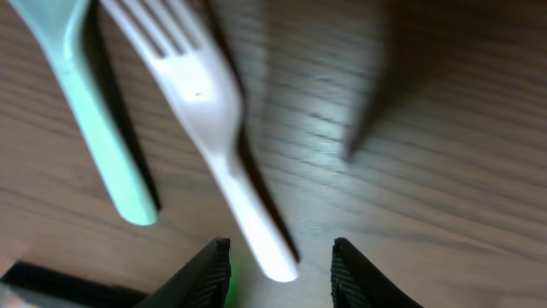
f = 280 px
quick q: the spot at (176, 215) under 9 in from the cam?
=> Yes.
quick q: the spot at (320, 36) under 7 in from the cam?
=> Yes.
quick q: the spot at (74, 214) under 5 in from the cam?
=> No.
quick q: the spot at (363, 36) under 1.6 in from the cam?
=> No.
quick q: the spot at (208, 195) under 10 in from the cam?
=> Yes.
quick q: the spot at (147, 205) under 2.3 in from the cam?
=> No.
